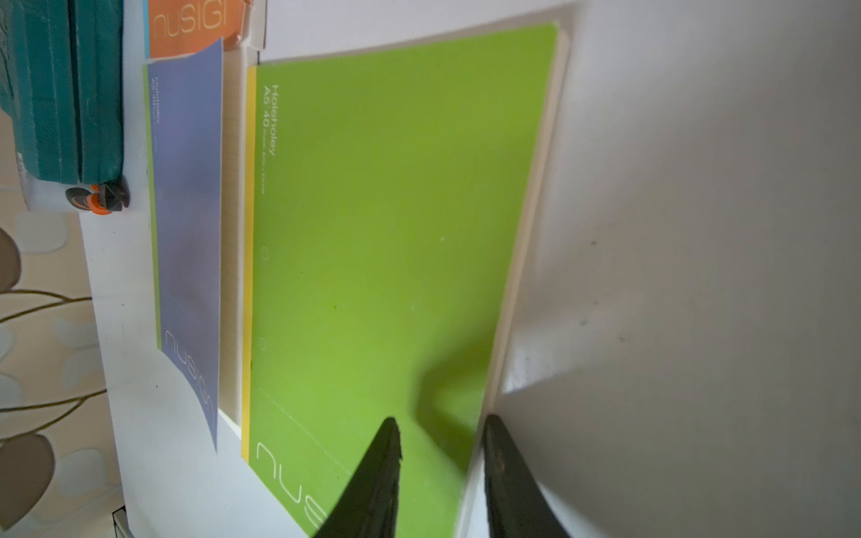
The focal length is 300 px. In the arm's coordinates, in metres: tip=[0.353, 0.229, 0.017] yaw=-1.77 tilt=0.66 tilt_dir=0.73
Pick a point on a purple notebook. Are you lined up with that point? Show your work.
Purple notebook: at (184, 83)
Where the gripper would land, going straight down: (446, 424)
Offset right in the picture ≈ -0.176 m
Offset up in the picture ≈ 0.142 m
Picture right, in the arm's axes = (cos(yaw), sin(yaw)) = (cos(-1.77), sin(-1.77)) = (-0.198, -0.980)
Picture up, in the arm's axes = (-sin(yaw), cos(yaw)) = (0.980, -0.198)
Move = offset right × picture right + offset up × picture up = -0.176 × (-0.198, -0.980) + 0.142 × (0.980, -0.198) = (0.174, 0.144) m
New position = tip + move = (0.353, 0.229) + (0.174, 0.144) = (0.527, 0.373) m
Distance to move = √(0.174² + 0.144²) = 0.226 m
Lined up (within 0.02 m)? 0.226 ≥ 0.02, so no
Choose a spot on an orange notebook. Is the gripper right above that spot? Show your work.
Orange notebook: at (184, 23)
Where the gripper would land, going straight down: (446, 424)
Offset right in the picture ≈ -0.171 m
Offset up in the picture ≈ 0.171 m
Picture right, in the arm's axes = (cos(yaw), sin(yaw)) = (cos(-1.77), sin(-1.77)) = (-0.198, -0.980)
Picture up, in the arm's axes = (-sin(yaw), cos(yaw)) = (0.980, -0.198)
Move = offset right × picture right + offset up × picture up = -0.171 × (-0.198, -0.980) + 0.171 × (0.980, -0.198) = (0.201, 0.134) m
New position = tip + move = (0.353, 0.229) + (0.201, 0.134) = (0.554, 0.363) m
Distance to move = √(0.201² + 0.134²) = 0.242 m
Lined up (within 0.02 m)? 0.242 ≥ 0.02, so no
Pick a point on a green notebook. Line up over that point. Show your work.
Green notebook: at (393, 141)
Where the gripper would land, going straight down: (446, 424)
Offset right in the picture ≈ -0.019 m
Offset up in the picture ≈ 0.088 m
Picture right, in the arm's axes = (cos(yaw), sin(yaw)) = (cos(-1.77), sin(-1.77)) = (-0.198, -0.980)
Picture up, in the arm's axes = (-sin(yaw), cos(yaw)) = (0.980, -0.198)
Move = offset right × picture right + offset up × picture up = -0.019 × (-0.198, -0.980) + 0.088 × (0.980, -0.198) = (0.090, 0.001) m
New position = tip + move = (0.353, 0.229) + (0.090, 0.001) = (0.443, 0.230) m
Distance to move = √(0.090² + 0.001²) = 0.090 m
Lined up before moving (within 0.02 m)? 0.090 ≥ 0.02, so no
